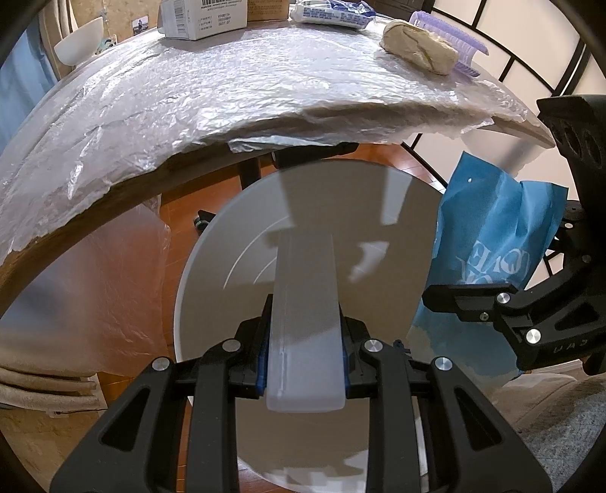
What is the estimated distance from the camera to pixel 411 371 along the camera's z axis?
0.065 meters

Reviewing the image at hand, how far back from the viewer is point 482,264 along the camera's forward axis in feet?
0.369

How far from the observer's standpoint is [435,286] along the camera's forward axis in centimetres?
12.4

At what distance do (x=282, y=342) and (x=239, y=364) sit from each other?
1.7cm

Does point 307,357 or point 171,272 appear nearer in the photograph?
point 307,357

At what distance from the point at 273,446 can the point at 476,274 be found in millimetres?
182

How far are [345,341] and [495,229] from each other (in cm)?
11.7

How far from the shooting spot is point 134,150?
0.205 feet

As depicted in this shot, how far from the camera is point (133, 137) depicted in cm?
6.4

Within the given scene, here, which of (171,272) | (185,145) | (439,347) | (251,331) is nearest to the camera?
(185,145)

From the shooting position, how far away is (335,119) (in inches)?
2.93

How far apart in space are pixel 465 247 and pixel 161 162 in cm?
16.7

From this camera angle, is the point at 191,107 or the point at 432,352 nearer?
the point at 191,107

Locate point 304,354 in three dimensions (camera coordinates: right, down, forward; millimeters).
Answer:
(1, 37, 74)

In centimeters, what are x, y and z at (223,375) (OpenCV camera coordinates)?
(-2.3, 3.8, 5.8)

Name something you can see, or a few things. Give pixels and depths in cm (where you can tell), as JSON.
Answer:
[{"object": "white bowl", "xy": [79, 45]}, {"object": "white box", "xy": [204, 16]}, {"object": "round white bin", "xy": [212, 242]}, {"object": "bag", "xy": [488, 235], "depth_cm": 11.1}]

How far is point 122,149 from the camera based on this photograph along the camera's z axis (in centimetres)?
6.2

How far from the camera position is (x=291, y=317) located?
85 mm
